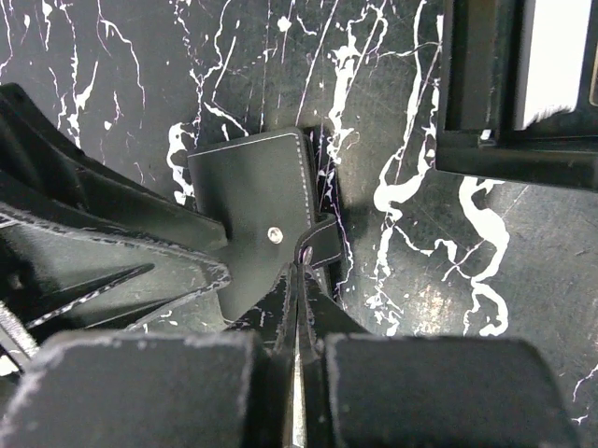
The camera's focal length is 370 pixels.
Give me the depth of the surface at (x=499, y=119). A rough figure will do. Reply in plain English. Looking through the camera, the surface at (x=499, y=119) is about 0.12 m away.
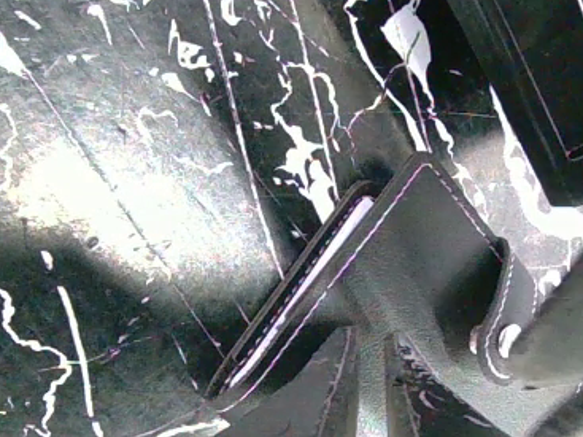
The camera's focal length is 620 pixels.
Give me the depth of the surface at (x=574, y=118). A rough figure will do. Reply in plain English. Looking through the camera, the surface at (x=574, y=118) is about 0.15 m away.
